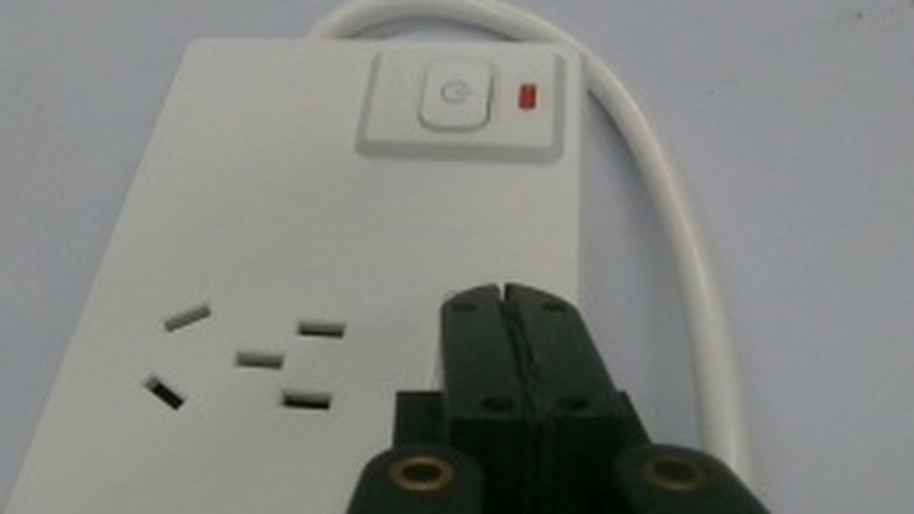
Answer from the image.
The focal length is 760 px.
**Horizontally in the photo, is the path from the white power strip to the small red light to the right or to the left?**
Right

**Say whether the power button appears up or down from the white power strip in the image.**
Up

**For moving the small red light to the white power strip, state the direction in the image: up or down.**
Down

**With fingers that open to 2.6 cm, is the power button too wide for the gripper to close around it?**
No

